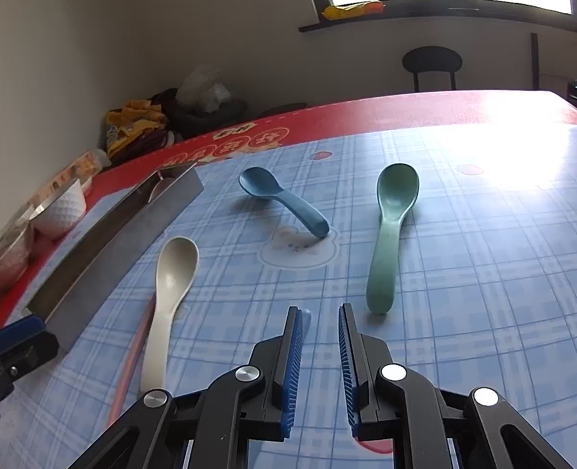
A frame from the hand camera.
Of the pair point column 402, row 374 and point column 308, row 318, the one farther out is point column 308, row 318.
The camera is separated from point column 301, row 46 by 42.9 inches.
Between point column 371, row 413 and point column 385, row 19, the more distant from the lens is point column 385, row 19.
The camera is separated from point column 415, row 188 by 9.0 inches.
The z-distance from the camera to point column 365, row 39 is 40.0 inches.
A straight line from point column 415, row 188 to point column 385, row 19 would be 44.8 inches long.
